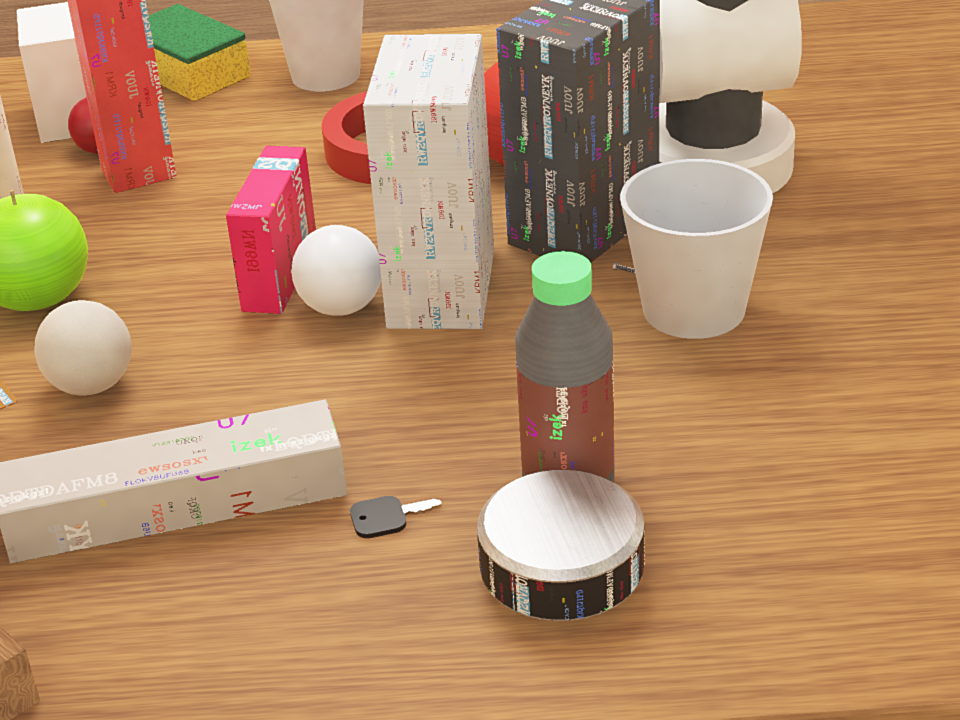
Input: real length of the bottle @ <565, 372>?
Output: 11.8 cm.
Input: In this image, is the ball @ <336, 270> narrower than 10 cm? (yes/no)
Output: Yes.
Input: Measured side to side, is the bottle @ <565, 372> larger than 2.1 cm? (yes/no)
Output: Yes.
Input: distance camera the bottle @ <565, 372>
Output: 89.4 cm.
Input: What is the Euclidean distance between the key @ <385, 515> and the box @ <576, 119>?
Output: 28.7 cm.
